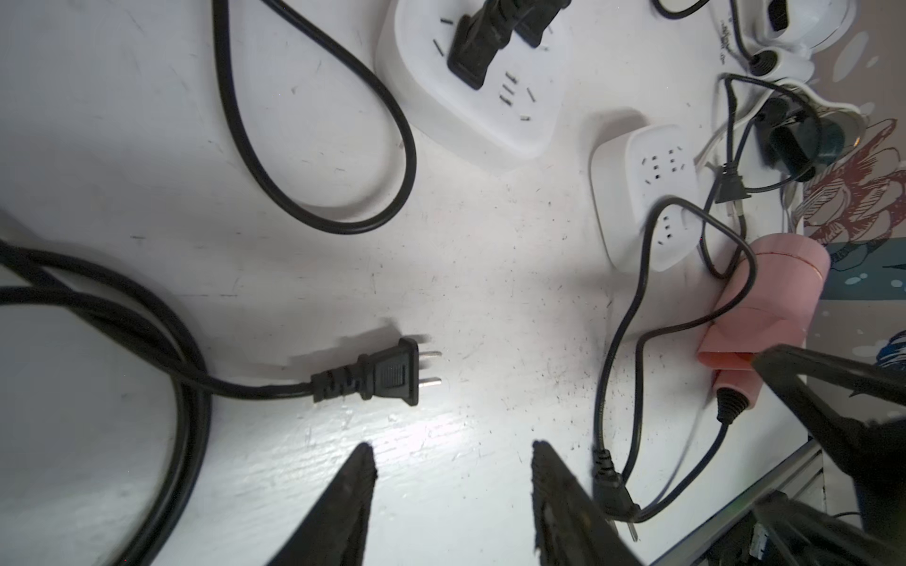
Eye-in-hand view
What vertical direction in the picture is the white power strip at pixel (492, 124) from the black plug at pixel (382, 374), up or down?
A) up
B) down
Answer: A
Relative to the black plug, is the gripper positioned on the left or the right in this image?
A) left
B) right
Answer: B
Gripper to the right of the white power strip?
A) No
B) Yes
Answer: A
